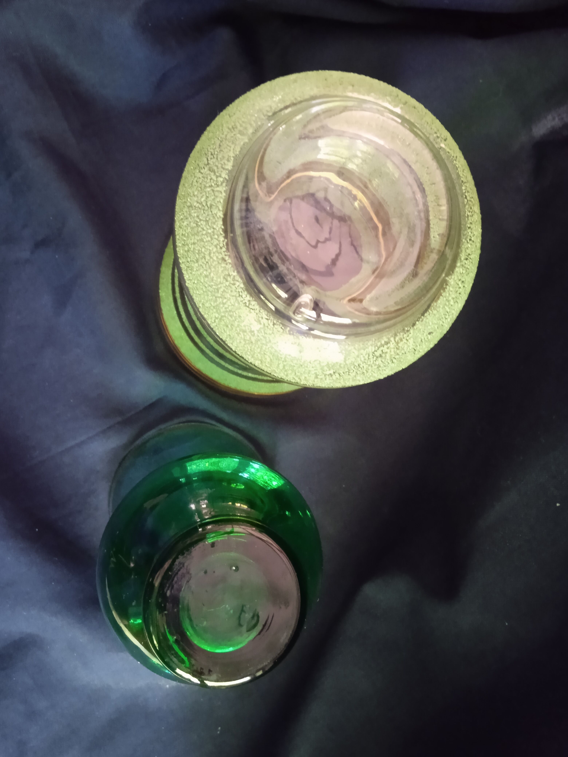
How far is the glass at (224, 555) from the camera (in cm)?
24.6
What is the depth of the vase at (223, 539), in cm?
24.6
